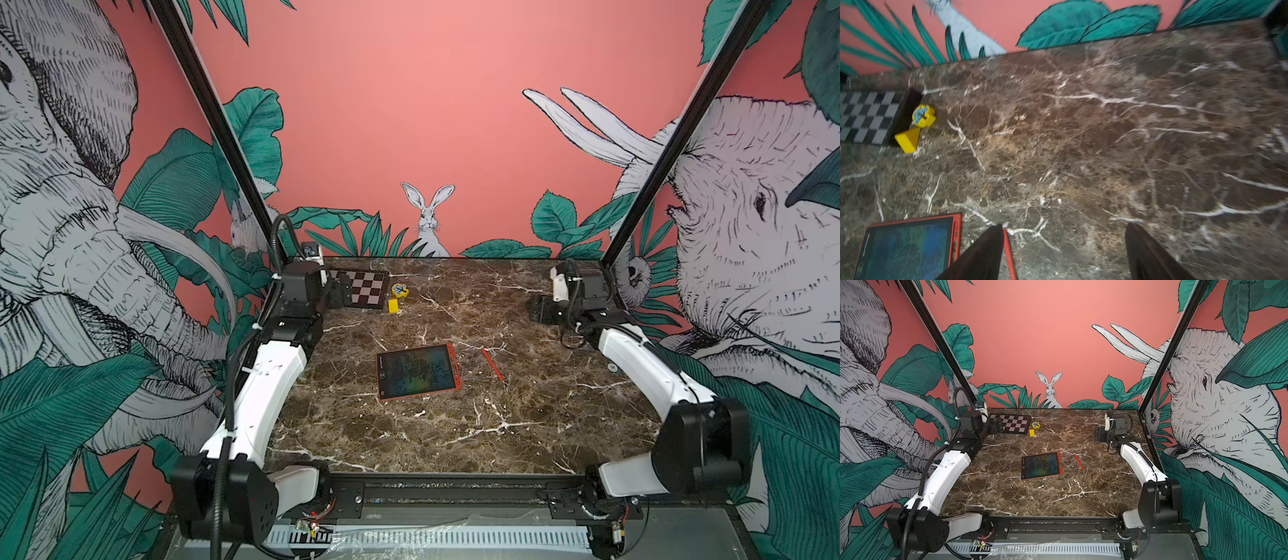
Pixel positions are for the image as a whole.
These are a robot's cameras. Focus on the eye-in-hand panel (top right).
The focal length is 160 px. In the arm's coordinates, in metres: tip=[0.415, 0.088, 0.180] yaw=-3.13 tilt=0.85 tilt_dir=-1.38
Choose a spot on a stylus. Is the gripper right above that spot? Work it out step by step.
Stylus: at (1009, 254)
Going straight down, the gripper lands at: (1083, 217)
Offset right in the image ≈ -0.123 m
Offset up in the image ≈ -0.053 m
Image right, in the arm's axes = (cos(yaw), sin(yaw)) = (cos(-3.13), sin(-3.13)) = (-1.000, -0.012)
Image up, in the arm's axes = (-sin(yaw), cos(yaw)) = (0.012, -1.000)
Move = offset right * image right + offset up * image up = -0.123 * (-1.000, -0.012) + (-0.053) * (0.012, -1.000) = (0.122, 0.054) m
Goal = tip + move = (0.415, 0.088) + (0.122, 0.054) = (0.537, 0.142) m
Length of the move = sqrt(0.122^2 + 0.054^2) = 0.133 m
Lined up (within 0.02 m)? 0.133 >= 0.02, so no
